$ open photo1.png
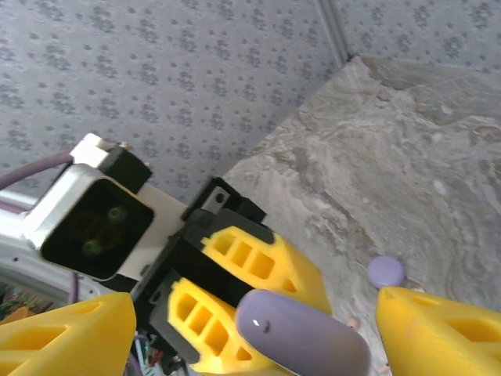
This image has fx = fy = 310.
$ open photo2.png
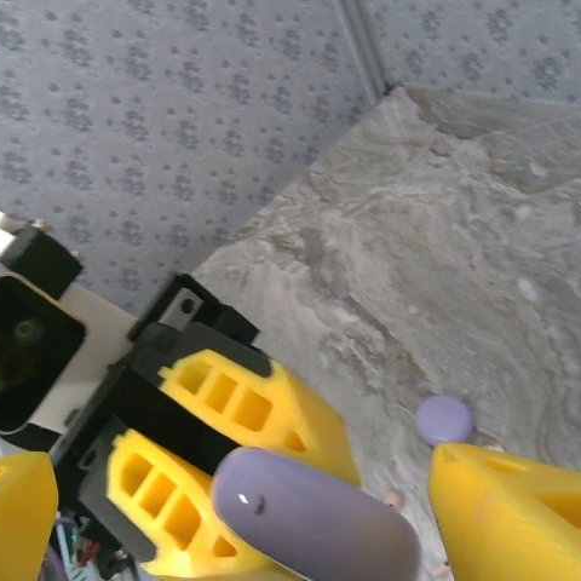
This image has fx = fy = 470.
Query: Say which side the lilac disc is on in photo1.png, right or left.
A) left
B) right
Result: B
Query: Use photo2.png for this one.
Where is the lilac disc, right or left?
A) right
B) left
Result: A
